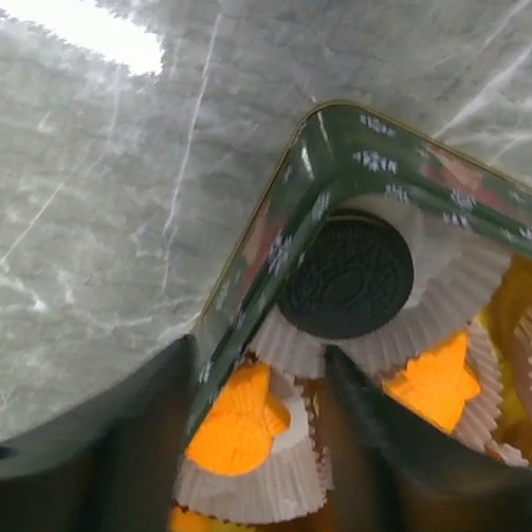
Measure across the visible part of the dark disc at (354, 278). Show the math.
True size ≈ 4.5 cm
Endpoints: (318, 336), (388, 225)
Size in the image = sqrt((388 - 318)^2 + (336 - 225)^2) = 131 px
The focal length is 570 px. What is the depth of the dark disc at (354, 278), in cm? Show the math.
Depth = focal length * true size / size in the image = 570 * 4.5 / 131 = 19.6 cm
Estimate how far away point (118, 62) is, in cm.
15.5
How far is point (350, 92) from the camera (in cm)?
16.3
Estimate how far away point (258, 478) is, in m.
0.242
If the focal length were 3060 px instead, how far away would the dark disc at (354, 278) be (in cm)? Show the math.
Depth = focal length * true size / size in the image = 3060 * 4.5 / 131 = 105.1 cm
